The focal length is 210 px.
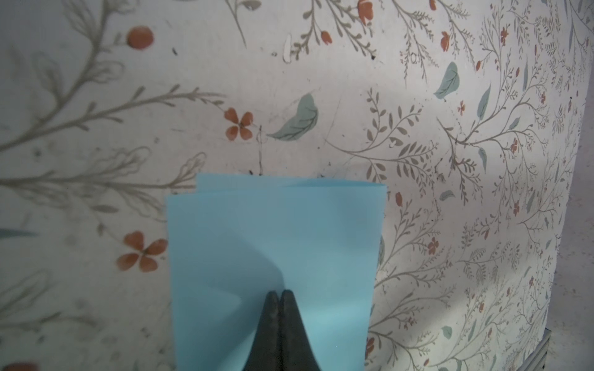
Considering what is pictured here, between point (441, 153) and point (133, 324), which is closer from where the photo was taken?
point (133, 324)

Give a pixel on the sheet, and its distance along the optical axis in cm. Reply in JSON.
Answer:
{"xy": [273, 240], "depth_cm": 9.4}

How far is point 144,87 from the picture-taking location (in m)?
0.067

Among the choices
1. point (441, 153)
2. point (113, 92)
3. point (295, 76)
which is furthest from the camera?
point (441, 153)

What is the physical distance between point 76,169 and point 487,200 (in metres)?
0.300

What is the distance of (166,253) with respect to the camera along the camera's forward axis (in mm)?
75

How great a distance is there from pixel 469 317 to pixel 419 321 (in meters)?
0.101

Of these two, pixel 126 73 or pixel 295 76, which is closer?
pixel 126 73

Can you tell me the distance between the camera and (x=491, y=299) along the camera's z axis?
23.8cm

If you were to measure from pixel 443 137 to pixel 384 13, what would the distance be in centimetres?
9.3

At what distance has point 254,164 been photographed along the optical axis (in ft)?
0.285

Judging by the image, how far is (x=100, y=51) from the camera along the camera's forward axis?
0.061m

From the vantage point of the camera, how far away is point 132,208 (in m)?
0.069

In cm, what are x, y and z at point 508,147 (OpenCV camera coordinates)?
(23.4, -3.5, 21.2)

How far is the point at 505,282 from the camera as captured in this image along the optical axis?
0.255 meters

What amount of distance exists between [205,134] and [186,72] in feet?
0.067

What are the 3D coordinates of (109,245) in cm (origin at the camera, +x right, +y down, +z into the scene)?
(-5.5, 1.9, 6.7)

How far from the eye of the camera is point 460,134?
165mm
